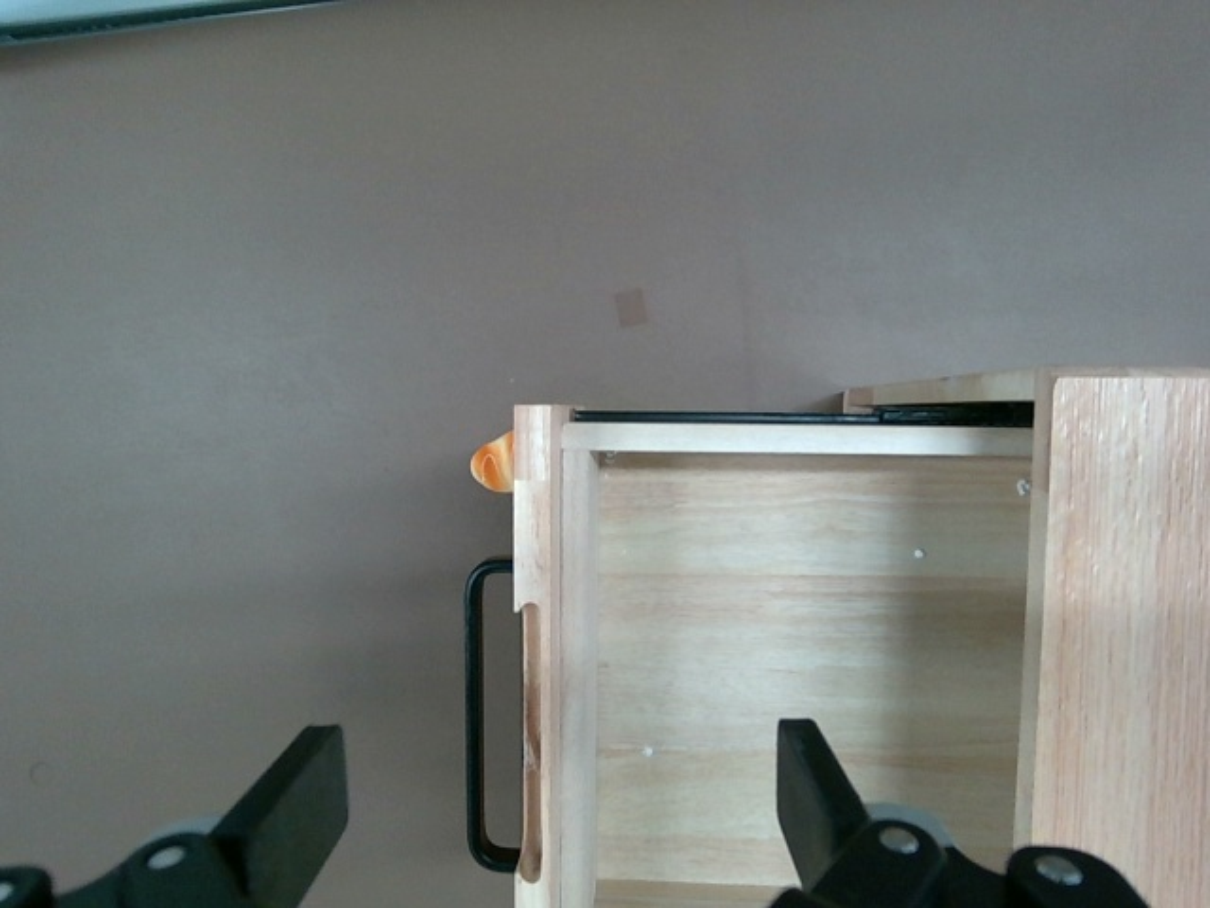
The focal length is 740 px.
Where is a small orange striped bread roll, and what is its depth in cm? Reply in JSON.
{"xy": [494, 458], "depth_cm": 60.5}
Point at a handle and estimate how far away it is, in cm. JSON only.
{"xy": [501, 859], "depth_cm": 38.2}
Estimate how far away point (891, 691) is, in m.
0.421
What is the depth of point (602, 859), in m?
0.438
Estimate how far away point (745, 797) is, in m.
0.431
